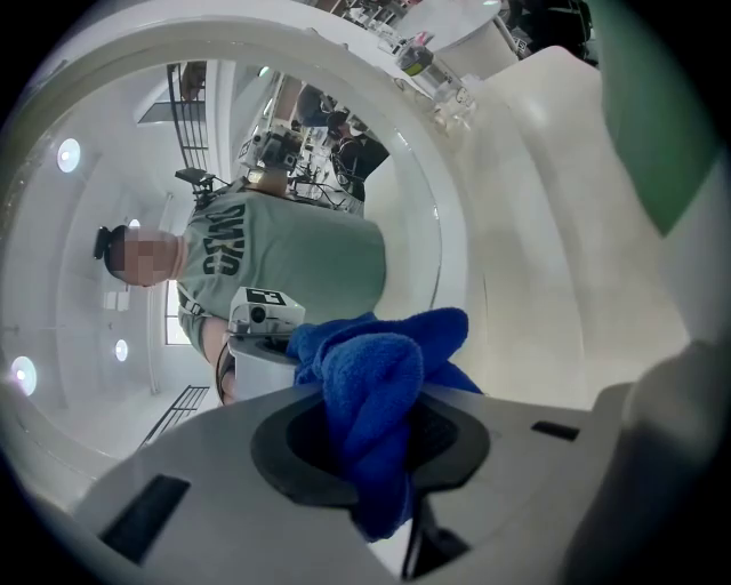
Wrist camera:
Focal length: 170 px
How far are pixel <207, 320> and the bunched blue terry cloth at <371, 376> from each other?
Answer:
59.2 cm
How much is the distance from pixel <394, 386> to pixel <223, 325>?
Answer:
55.3 cm
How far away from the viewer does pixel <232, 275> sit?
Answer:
39.7 cm
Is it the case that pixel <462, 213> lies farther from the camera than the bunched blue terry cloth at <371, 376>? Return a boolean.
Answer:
True
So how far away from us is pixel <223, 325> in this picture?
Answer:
41.7 cm
